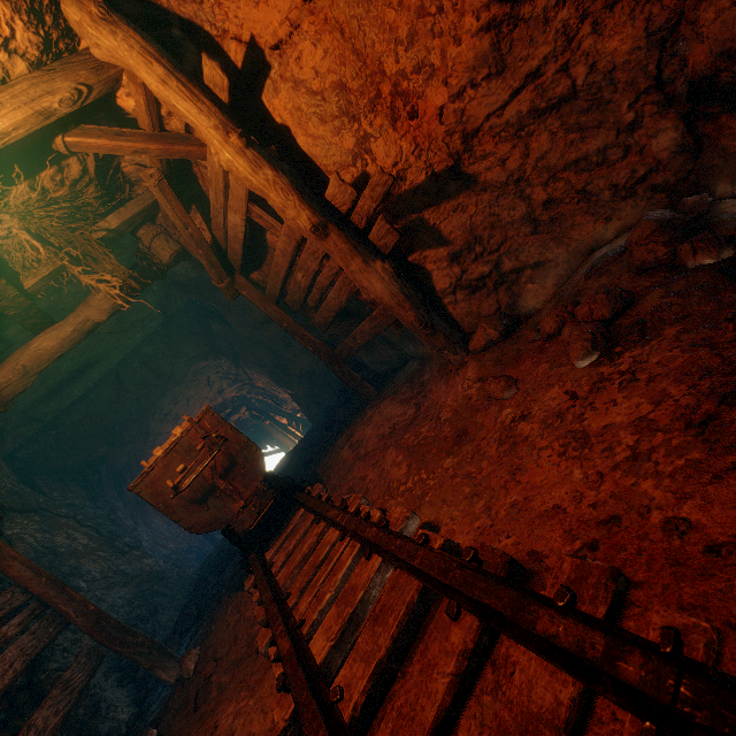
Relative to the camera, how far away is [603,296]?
2.09m

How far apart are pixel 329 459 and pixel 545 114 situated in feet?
14.6

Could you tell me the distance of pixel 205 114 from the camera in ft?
9.77

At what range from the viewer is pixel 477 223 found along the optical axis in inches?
121

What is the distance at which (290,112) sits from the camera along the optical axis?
306cm

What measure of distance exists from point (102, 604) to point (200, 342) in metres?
6.40

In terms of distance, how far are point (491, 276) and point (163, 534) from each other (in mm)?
11892

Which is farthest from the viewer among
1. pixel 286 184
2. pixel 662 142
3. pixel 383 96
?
pixel 286 184

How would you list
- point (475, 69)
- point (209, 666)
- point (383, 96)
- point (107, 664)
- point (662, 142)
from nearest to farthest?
point (662, 142) → point (475, 69) → point (383, 96) → point (209, 666) → point (107, 664)

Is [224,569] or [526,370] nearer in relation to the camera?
[526,370]

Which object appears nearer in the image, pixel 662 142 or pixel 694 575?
pixel 694 575

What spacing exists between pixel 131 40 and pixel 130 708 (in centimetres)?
696

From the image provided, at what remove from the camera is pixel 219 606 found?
4656 millimetres

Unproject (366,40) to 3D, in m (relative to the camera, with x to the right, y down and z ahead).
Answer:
(-0.01, -2.22, 2.49)

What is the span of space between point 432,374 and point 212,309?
24.4 feet

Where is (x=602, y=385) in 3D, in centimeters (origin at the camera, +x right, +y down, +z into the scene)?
(118, 9, 186)

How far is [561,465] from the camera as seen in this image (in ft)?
5.58

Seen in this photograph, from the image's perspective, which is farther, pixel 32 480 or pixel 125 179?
pixel 32 480

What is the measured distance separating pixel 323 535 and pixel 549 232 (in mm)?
3012

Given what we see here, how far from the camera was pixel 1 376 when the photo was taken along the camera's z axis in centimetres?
439

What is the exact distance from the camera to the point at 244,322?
8289 mm

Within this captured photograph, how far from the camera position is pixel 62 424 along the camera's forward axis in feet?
27.4

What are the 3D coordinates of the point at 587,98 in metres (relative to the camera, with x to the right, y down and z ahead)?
(1.28, -1.57, 2.14)
